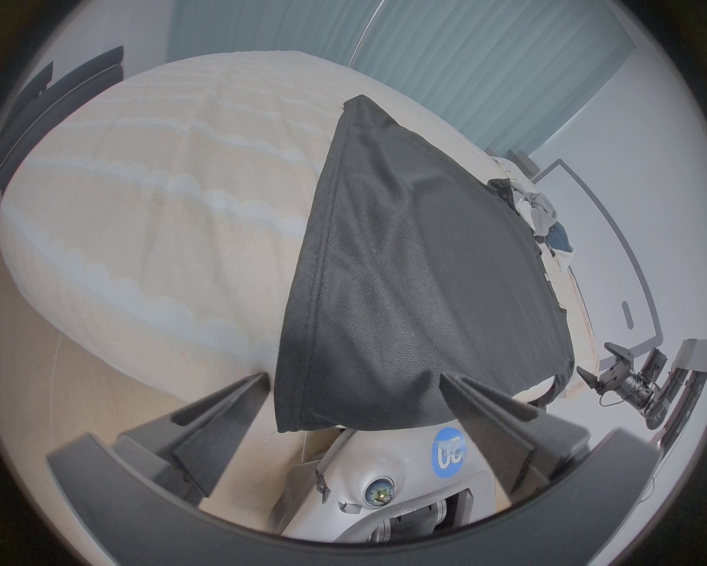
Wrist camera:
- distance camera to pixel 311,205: 12.8 cm
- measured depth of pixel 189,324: 7.1 cm
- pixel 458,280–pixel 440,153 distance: 29.4 cm
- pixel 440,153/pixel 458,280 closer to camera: pixel 458,280
